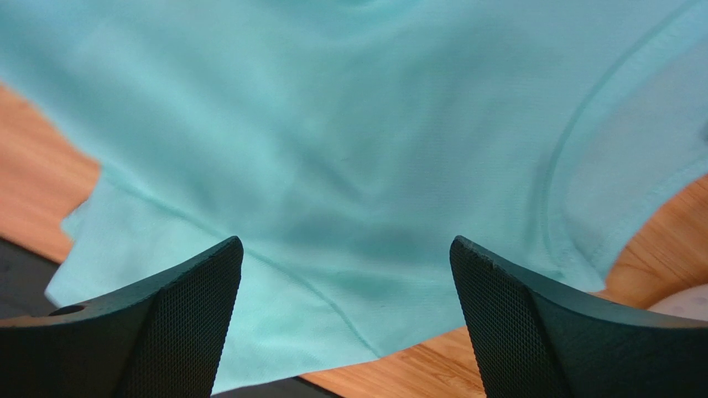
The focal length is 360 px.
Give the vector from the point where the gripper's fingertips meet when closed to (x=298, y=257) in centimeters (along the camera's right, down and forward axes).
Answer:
(-2.7, 1.6, 5.0)

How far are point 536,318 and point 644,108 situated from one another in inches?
5.65

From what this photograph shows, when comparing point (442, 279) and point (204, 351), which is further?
point (442, 279)

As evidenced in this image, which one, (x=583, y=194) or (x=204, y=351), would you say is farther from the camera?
(x=583, y=194)

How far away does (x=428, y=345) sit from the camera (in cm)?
22.5

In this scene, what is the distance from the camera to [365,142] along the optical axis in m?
0.17

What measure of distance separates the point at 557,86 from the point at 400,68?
0.07 metres

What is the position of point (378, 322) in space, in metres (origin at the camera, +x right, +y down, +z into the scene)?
(0.018, 0.076, 0.217)

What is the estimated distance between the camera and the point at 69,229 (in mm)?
194

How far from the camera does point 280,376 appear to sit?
9.30 inches

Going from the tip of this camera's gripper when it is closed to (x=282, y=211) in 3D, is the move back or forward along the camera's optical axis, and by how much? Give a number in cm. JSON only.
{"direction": "forward", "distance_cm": 3.8}

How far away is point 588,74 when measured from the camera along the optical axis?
6.21 inches

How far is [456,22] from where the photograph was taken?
0.15 meters

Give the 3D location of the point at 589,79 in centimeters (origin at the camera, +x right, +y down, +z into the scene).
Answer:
(10.8, -5.3, 15.9)

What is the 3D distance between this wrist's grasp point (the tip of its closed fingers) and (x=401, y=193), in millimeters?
47

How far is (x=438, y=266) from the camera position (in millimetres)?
200

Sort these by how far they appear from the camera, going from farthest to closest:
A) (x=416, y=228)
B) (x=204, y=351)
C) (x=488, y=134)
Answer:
(x=416, y=228) > (x=488, y=134) > (x=204, y=351)

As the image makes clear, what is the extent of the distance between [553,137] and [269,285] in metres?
0.17

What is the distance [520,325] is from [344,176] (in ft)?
0.36

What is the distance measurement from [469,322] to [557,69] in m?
0.12

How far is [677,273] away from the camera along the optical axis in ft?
0.65

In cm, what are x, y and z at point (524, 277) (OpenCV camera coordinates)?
(4.8, 2.2, 9.6)

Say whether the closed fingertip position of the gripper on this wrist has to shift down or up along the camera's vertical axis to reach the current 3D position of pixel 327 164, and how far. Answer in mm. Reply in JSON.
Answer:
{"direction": "up", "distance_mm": 34}

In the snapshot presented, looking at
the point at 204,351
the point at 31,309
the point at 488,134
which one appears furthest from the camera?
the point at 31,309

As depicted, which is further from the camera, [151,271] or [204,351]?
[151,271]

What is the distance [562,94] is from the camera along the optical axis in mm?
161

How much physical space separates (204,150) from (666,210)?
0.24 m
